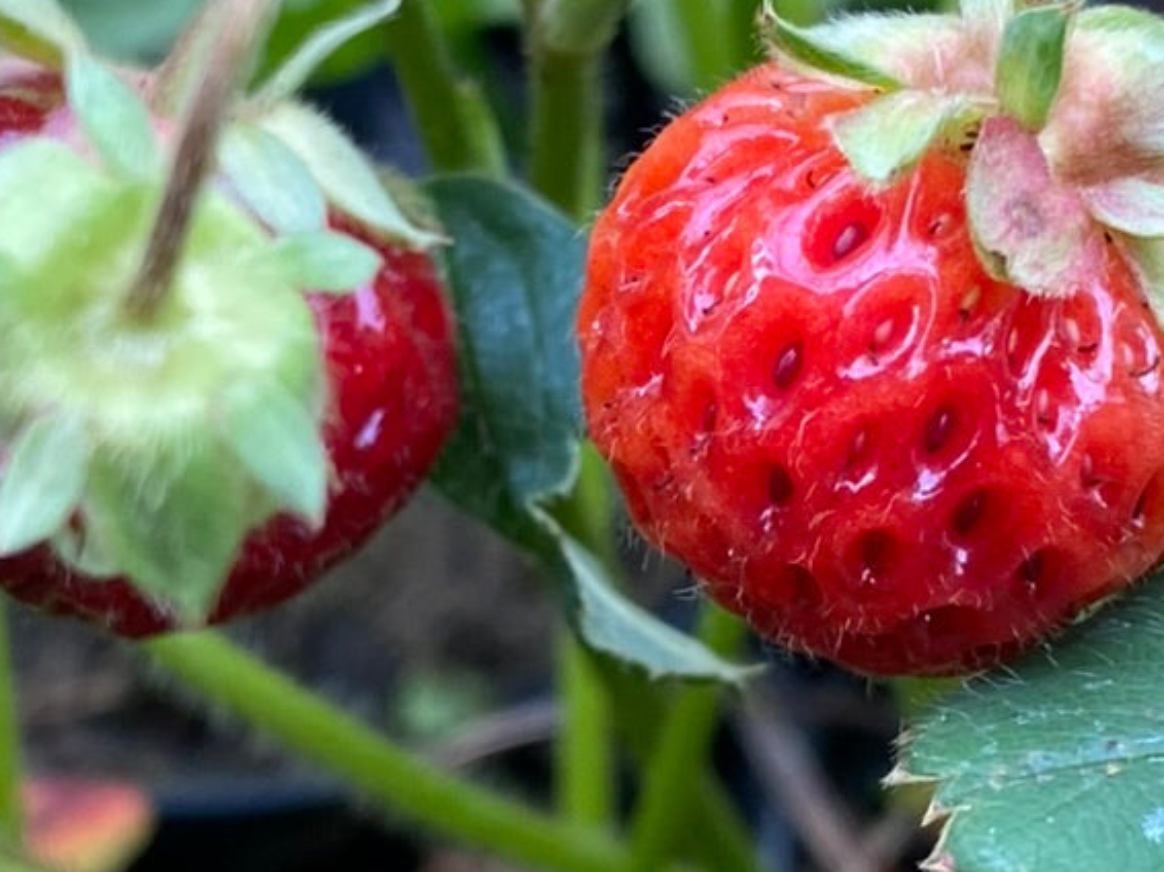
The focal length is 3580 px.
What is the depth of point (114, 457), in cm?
11.3
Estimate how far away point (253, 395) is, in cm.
11.2
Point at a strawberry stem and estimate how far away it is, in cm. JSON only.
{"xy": [253, 1], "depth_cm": 10.7}
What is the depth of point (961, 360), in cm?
12.1
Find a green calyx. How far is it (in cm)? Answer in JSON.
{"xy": [122, 373], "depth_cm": 11.3}
